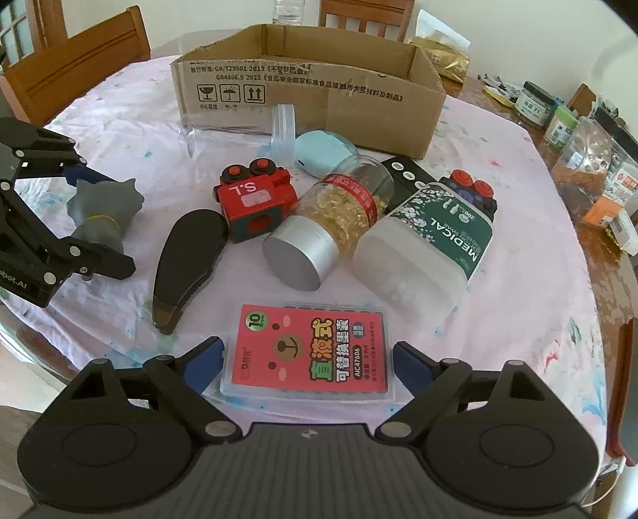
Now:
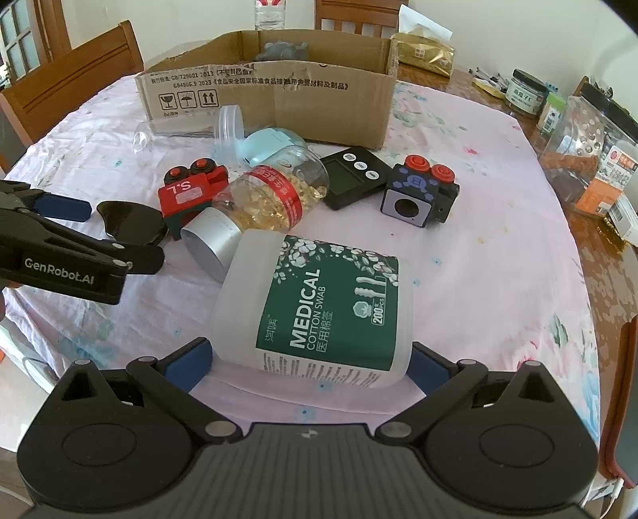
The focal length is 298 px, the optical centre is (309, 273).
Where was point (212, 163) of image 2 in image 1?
[273, 164]
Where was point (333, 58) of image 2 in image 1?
[358, 60]
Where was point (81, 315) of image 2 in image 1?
[131, 324]
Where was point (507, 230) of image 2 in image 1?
[531, 242]
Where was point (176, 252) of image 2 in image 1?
[236, 256]
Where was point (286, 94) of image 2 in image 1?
[340, 99]
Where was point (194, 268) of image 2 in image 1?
[264, 274]
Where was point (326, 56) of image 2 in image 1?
[352, 57]
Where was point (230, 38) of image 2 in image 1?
[255, 31]
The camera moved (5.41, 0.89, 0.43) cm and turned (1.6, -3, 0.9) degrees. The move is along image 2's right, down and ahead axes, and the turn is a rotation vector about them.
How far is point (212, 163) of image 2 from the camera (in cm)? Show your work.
In image 1: (273, 164)
Lens distortion: too large to triangulate
Estimated depth ≈ 19.8 cm
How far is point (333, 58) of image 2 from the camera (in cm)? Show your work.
In image 1: (358, 60)
Lens distortion: too large to triangulate
Estimated depth ≈ 36.7 cm
